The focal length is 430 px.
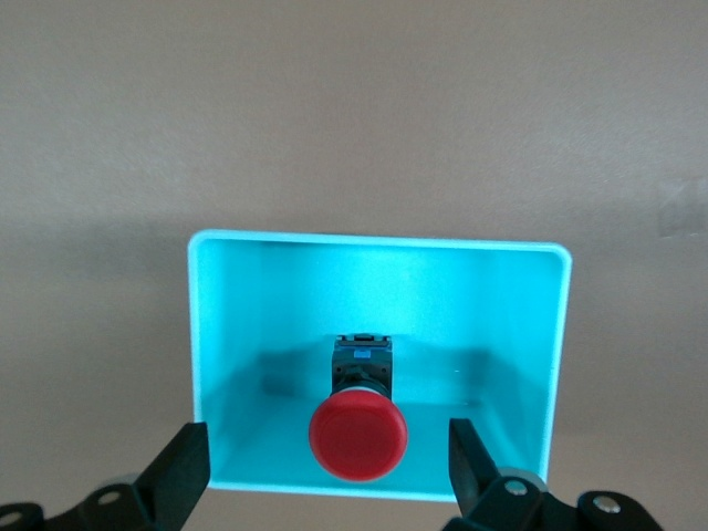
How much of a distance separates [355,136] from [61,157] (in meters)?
0.160

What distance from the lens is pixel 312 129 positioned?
222 millimetres

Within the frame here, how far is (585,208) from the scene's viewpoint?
0.729 ft

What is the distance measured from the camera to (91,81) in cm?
22.3

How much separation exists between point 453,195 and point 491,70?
0.211ft

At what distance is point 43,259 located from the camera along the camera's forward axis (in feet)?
0.784

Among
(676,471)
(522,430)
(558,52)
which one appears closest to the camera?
(522,430)

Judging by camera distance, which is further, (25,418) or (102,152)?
(25,418)

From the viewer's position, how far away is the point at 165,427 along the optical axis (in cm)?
25.2

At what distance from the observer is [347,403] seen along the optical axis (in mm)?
159

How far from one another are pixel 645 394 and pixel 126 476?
0.303 meters

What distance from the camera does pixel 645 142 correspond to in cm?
21.6

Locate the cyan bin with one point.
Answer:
[377,247]

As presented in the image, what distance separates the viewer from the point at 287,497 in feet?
0.839

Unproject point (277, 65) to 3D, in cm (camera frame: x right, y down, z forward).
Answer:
(-4.1, -10.4, 21.8)

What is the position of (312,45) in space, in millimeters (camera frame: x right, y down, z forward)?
(-23, -113, 215)

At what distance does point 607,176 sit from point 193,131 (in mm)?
217

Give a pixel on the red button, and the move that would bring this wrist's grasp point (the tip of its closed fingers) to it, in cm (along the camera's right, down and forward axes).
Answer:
(357, 436), offset (1.0, 0.0, -0.5)
